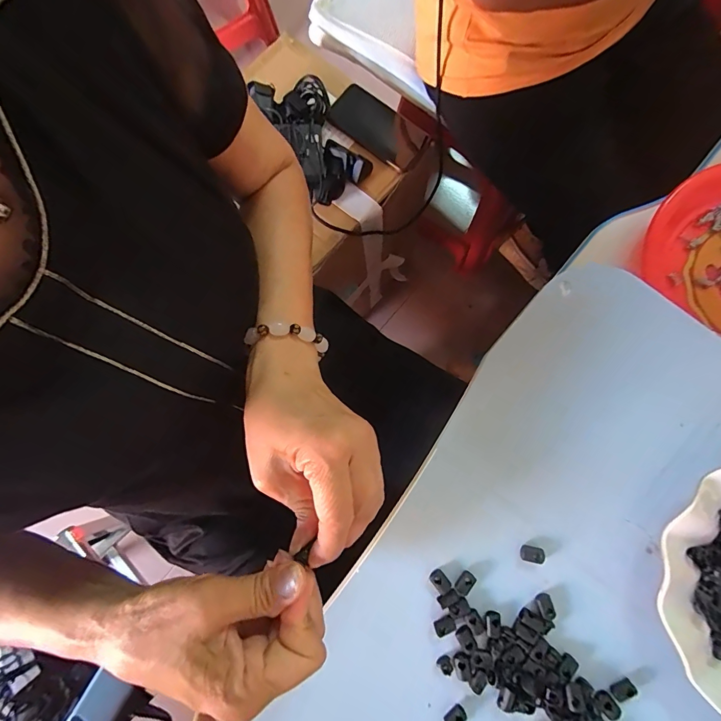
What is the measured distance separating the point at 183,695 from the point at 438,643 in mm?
173

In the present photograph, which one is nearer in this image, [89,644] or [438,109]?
[89,644]

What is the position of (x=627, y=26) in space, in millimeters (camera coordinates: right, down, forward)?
(344, -429, 501)

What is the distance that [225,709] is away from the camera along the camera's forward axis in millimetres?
189

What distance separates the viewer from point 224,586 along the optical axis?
207mm

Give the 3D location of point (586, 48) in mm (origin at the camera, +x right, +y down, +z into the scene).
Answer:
(283, -390, 487)

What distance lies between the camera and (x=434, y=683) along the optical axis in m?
0.277

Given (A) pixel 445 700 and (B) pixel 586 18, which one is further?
(B) pixel 586 18

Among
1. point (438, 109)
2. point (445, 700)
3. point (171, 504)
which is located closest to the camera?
point (445, 700)

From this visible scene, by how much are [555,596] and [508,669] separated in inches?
2.34

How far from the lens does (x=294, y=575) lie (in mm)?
214

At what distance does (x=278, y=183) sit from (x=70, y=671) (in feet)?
2.704

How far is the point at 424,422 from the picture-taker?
0.505 metres

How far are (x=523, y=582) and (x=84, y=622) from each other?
27.8 cm

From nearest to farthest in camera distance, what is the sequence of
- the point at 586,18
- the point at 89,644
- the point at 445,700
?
the point at 89,644
the point at 445,700
the point at 586,18

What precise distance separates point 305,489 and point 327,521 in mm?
35

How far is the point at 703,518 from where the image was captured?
0.266 metres

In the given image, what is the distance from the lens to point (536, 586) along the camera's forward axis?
281 mm

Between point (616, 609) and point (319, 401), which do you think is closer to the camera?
point (319, 401)

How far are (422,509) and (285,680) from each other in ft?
0.464

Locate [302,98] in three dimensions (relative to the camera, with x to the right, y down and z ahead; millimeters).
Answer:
(-90, -403, 598)

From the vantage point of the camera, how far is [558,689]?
0.265 metres

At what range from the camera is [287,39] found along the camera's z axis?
0.642 metres
